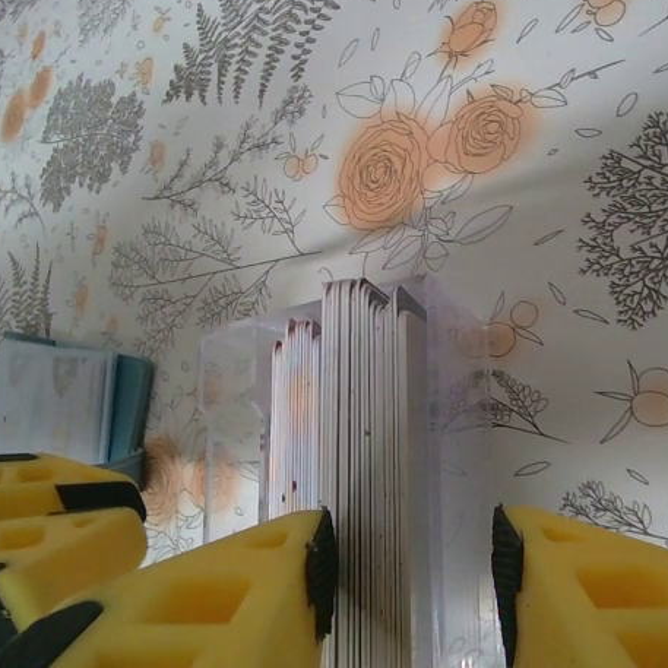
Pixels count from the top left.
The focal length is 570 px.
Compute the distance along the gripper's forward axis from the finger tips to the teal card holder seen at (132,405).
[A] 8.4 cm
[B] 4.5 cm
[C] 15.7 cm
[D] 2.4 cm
C

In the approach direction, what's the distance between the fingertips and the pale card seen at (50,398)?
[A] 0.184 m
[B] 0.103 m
A

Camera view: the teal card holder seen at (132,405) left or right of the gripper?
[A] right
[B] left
B

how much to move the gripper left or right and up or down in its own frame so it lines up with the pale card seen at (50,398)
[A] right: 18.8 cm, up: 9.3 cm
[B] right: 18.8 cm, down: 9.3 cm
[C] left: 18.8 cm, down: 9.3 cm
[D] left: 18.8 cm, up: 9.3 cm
C

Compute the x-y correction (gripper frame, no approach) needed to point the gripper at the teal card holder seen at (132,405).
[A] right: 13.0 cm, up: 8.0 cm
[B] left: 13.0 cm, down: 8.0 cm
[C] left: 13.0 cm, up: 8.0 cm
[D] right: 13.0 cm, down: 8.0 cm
B

